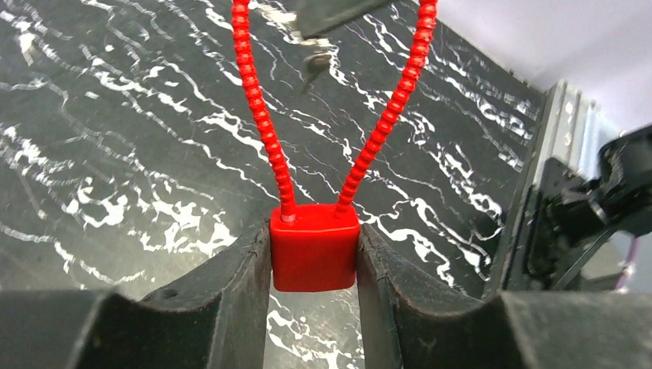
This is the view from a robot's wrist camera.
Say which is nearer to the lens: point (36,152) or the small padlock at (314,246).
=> the small padlock at (314,246)
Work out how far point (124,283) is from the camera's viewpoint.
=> roughly 26 cm
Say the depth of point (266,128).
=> roughly 12 cm
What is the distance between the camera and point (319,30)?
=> roughly 16 cm
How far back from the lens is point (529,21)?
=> roughly 56 cm
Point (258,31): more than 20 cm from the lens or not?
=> yes
